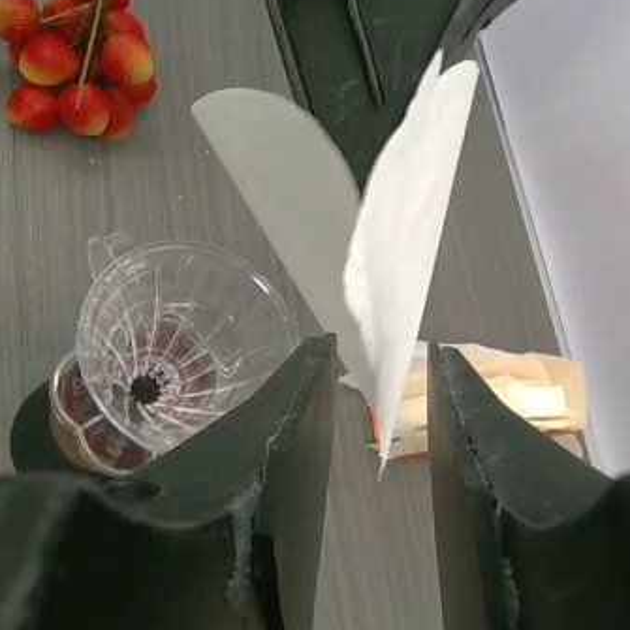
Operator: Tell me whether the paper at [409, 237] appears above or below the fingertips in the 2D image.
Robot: above
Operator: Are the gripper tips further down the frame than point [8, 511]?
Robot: no
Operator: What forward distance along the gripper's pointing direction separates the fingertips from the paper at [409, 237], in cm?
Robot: 2.3 cm
